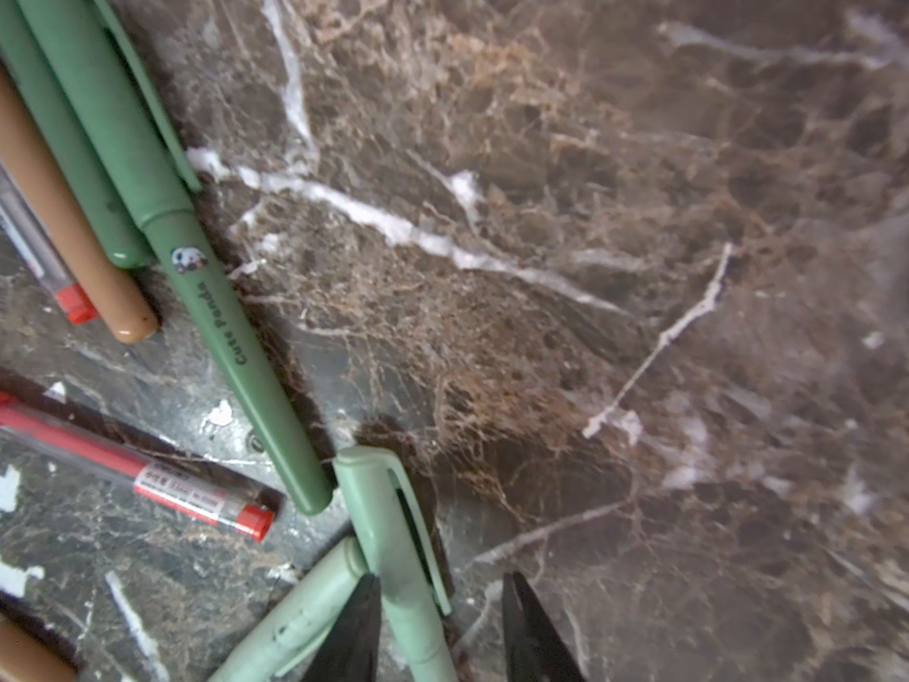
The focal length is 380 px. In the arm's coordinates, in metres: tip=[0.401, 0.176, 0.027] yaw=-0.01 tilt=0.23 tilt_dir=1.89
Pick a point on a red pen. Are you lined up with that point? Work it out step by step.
Red pen: at (50, 439)
Going straight down, the gripper lands at: (459, 517)
Error right in the image ≈ -0.118 m
Error up in the image ≈ 0.020 m
Image right, in the arm's axes = (cos(yaw), sin(yaw)) = (cos(-0.01), sin(-0.01)) = (1.000, -0.010)
Image up, in the arm's axes = (-sin(yaw), cos(yaw)) = (0.010, 1.000)
Move = error right × image right + error up × image up = -0.118 × (1.000, -0.010) + 0.020 × (0.010, 1.000) = (-0.118, 0.021) m
New position = tip + move = (0.401, 0.176) + (-0.118, 0.021) = (0.283, 0.197) m
Distance to move = √((-0.118)² + 0.021²) = 0.120 m
Lined up (within 0.02 m)? 0.120 ≥ 0.02, so no
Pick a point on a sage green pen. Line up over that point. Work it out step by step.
Sage green pen: at (141, 159)
Going straight down, the gripper lands at: (459, 517)
Error right in the image ≈ -0.077 m
Error up in the image ≈ 0.088 m
Image right, in the arm's axes = (cos(yaw), sin(yaw)) = (cos(-0.01), sin(-0.01)) = (1.000, -0.010)
Image up, in the arm's axes = (-sin(yaw), cos(yaw)) = (0.010, 1.000)
Move = error right × image right + error up × image up = -0.077 × (1.000, -0.010) + 0.088 × (0.010, 1.000) = (-0.076, 0.089) m
New position = tip + move = (0.401, 0.176) + (-0.076, 0.089) = (0.325, 0.265) m
Distance to move = √((-0.076)² + 0.089²) = 0.117 m
Lined up to begin with (within 0.02 m)? 0.117 ≥ 0.02, so no
